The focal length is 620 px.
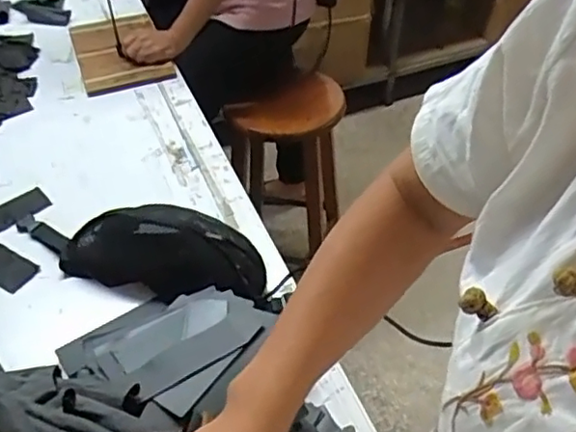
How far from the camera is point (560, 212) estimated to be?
0.274 metres

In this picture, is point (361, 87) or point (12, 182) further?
point (361, 87)

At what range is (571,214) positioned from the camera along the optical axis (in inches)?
10.62

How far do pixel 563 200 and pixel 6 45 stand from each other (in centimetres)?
129.4

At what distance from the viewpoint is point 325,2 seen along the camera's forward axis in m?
1.493

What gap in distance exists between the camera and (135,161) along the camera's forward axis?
1.088 metres

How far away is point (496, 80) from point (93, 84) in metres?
1.040

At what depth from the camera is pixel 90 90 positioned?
3.946ft

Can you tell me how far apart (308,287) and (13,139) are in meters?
0.836

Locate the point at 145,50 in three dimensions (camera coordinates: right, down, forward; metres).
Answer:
(-0.293, -0.339, 1.259)

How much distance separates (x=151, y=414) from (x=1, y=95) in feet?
2.597

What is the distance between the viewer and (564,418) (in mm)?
248

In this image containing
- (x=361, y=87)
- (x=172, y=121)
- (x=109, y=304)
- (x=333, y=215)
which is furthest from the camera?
(x=361, y=87)

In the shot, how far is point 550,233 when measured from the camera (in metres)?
0.276

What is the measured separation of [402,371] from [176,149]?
90.9 centimetres

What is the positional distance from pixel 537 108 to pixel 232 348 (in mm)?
487

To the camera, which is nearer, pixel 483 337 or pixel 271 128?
pixel 483 337

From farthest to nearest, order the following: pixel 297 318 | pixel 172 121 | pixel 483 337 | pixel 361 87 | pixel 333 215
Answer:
pixel 361 87 → pixel 333 215 → pixel 172 121 → pixel 297 318 → pixel 483 337

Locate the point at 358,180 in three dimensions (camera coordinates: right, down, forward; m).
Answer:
(0.252, -0.126, 2.233)

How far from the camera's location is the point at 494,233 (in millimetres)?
329

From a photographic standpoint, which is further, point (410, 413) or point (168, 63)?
point (410, 413)

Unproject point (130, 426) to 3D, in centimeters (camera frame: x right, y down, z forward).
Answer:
(-15.5, 20.8, 60.5)

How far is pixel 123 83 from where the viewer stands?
1249 millimetres
